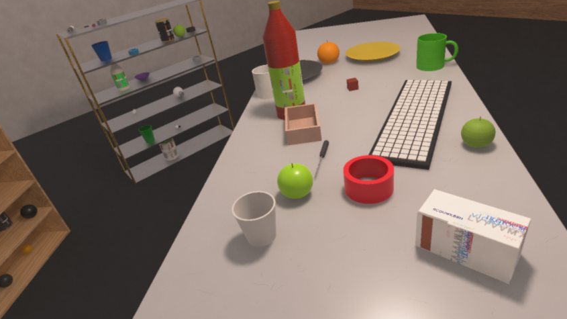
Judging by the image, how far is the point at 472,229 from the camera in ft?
1.681

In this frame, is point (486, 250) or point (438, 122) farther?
point (438, 122)

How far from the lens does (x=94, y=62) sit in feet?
6.086

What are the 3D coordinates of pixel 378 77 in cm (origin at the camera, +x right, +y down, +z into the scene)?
(31.1, -26.8, 119.3)

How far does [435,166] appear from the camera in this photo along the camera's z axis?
761 millimetres

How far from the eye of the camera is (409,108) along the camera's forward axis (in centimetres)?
95.0

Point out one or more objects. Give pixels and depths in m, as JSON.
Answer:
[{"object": "plate", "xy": [372, 51], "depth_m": 1.399}, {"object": "mug", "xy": [433, 52], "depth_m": 1.133}, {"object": "tray", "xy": [302, 119], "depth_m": 1.024}]

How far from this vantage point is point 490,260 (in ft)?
1.687

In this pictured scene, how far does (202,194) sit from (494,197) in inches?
22.89

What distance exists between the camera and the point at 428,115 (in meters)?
0.906

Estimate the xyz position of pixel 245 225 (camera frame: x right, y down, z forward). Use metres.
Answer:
(-0.065, 0.113, 0.613)

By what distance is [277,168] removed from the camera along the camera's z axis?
0.846 meters

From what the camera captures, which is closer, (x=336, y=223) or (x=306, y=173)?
(x=336, y=223)

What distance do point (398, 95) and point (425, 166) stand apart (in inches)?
13.42

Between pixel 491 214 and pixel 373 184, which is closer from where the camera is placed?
pixel 491 214

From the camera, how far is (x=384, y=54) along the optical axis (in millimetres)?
1349

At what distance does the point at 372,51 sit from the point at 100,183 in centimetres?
172.0

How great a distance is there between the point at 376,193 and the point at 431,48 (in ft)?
2.188
